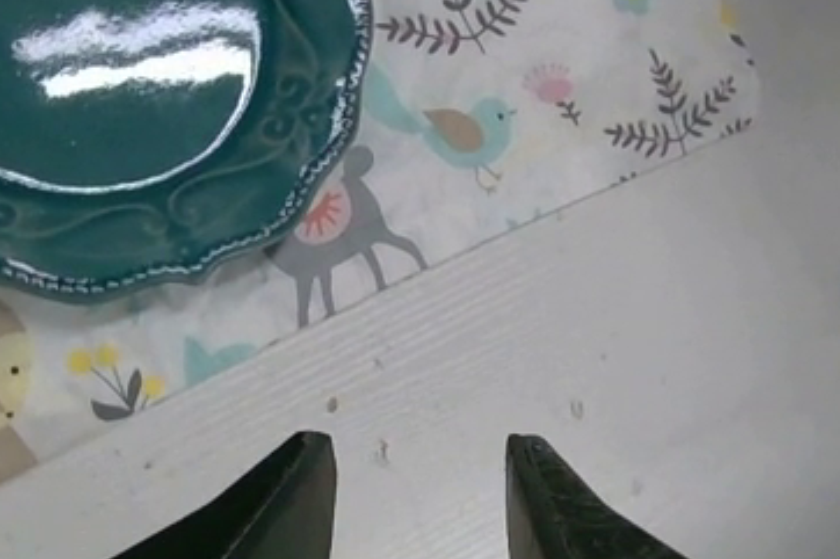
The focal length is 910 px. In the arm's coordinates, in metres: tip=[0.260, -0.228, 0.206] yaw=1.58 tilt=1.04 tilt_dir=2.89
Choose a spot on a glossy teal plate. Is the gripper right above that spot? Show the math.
Glossy teal plate: at (29, 15)
Going straight down, the gripper lands at: (218, 446)
Error right in the image ~ -0.067 m
Error up in the image ~ 0.144 m
Image right, in the arm's axes = (cos(yaw), sin(yaw)) = (cos(1.58), sin(1.58)) = (-0.009, 1.000)
Image up, in the arm's axes = (-sin(yaw), cos(yaw)) = (-1.000, -0.009)
Move = error right * image right + error up * image up = -0.067 * (-0.009, 1.000) + 0.144 * (-1.000, -0.009) = (-0.143, -0.068) m
Goal = tip + move = (0.260, -0.228) + (-0.143, -0.068) = (0.117, -0.296) m
Distance to move = sqrt((-0.143)**2 + (-0.068)**2) = 0.158 m
Lined up (within 0.02 m)? 0.158 >= 0.02, so no
